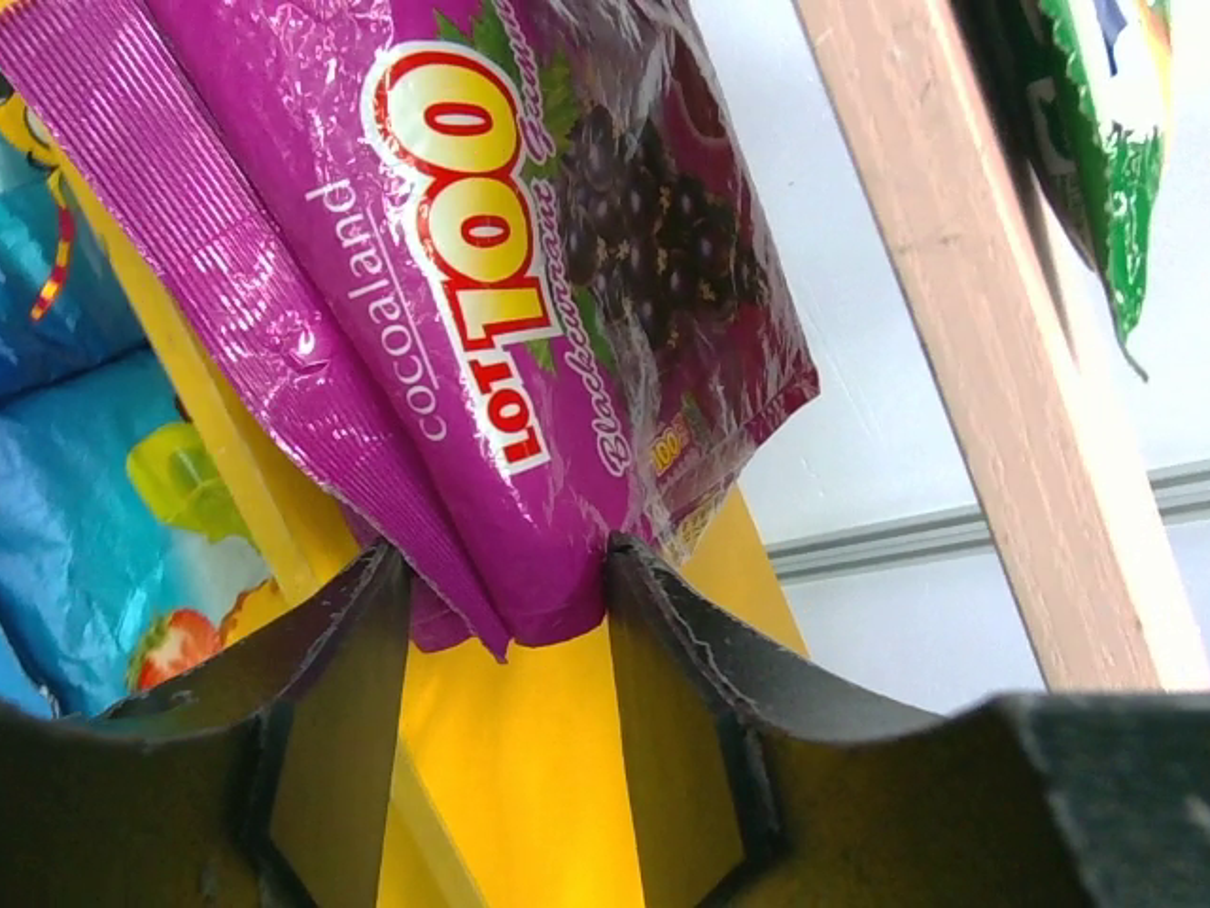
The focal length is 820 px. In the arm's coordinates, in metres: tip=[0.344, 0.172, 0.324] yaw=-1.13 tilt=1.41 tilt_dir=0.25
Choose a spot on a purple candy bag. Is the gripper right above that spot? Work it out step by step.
Purple candy bag: at (127, 123)
Spot straight below the gripper: (507, 548)
Error right in the image ≈ -0.080 m
Error up in the image ≈ 0.039 m
Image right, in the arm's axes = (cos(yaw), sin(yaw)) = (cos(-1.13), sin(-1.13)) = (0.427, -0.904)
Image up, in the arm's axes = (-sin(yaw), cos(yaw)) = (0.904, 0.427)
Move = error right × image right + error up × image up = -0.080 × (0.427, -0.904) + 0.039 × (0.904, 0.427) = (0.001, 0.089) m
New position = tip + move = (0.344, 0.172) + (0.001, 0.089) = (0.345, 0.261) m
Length of the move = √(0.001² + 0.089²) = 0.089 m
Lined up (within 0.02 m)? 0.089 ≥ 0.02, so no
